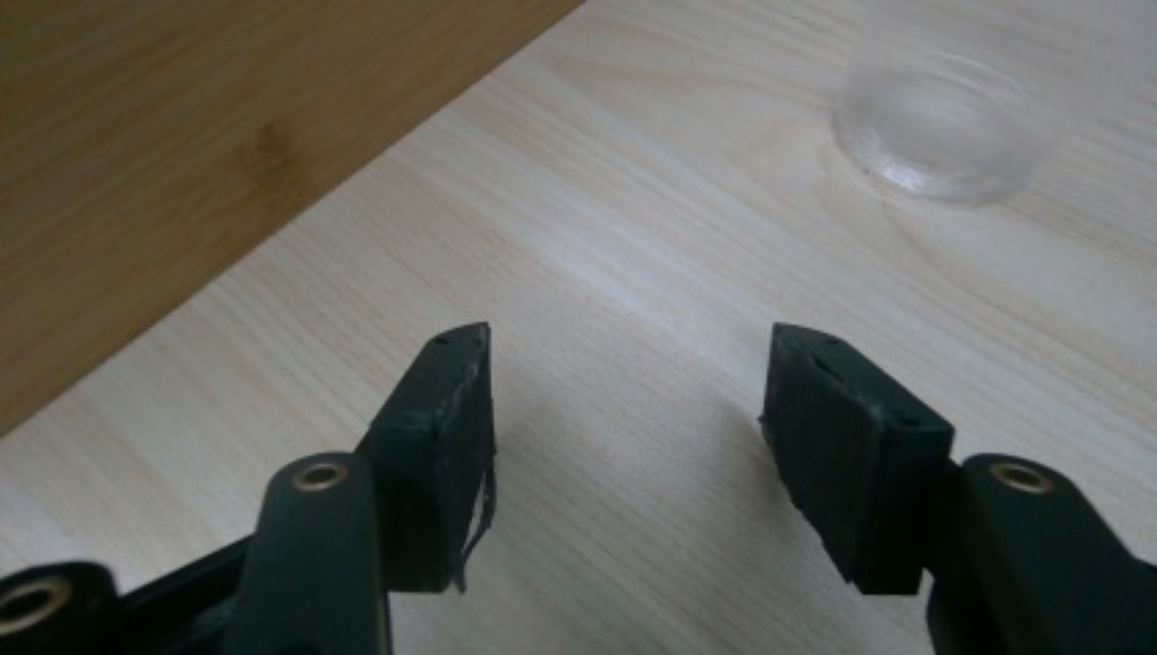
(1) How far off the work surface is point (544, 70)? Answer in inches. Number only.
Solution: 0.0
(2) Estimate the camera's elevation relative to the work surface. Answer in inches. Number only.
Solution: 4.2
